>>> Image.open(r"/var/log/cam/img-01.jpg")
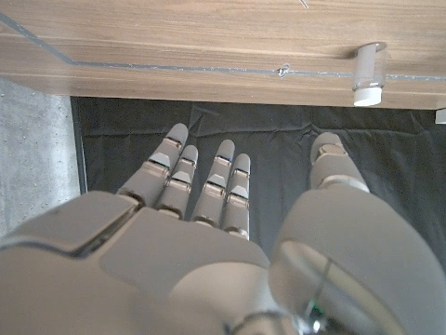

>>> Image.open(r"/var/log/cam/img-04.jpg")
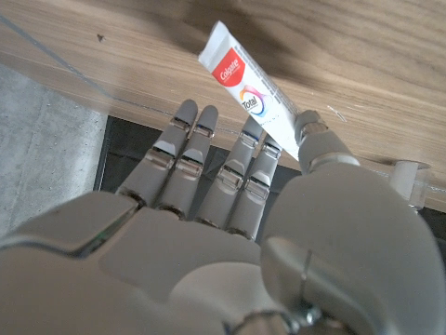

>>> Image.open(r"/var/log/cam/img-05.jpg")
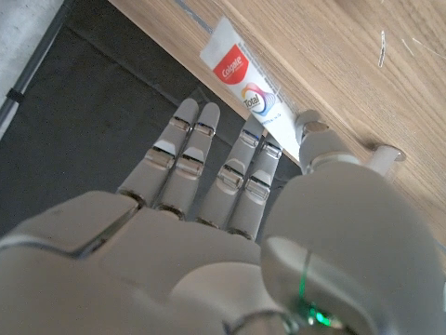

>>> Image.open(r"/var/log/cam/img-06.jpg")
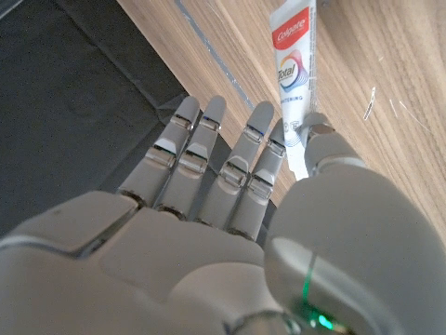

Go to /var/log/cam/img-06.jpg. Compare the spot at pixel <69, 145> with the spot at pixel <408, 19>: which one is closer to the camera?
It's the spot at pixel <408, 19>.
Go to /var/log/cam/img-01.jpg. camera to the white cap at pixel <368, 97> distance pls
12.8 inches from the camera.
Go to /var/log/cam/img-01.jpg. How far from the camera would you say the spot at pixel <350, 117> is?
About 27.8 inches.
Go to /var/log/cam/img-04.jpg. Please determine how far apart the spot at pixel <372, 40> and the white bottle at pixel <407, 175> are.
approx 9.9 inches
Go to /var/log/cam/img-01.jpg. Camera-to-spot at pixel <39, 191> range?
23.7 inches from the camera.
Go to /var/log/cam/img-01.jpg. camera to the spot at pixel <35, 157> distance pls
That's 23.4 inches.
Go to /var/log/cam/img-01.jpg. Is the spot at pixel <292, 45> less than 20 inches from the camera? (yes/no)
Yes.
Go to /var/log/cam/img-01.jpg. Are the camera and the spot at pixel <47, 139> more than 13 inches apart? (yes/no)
Yes.
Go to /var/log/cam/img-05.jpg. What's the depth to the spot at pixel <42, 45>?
That's 22.1 inches.
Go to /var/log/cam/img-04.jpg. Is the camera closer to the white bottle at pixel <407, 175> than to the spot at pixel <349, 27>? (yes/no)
No.
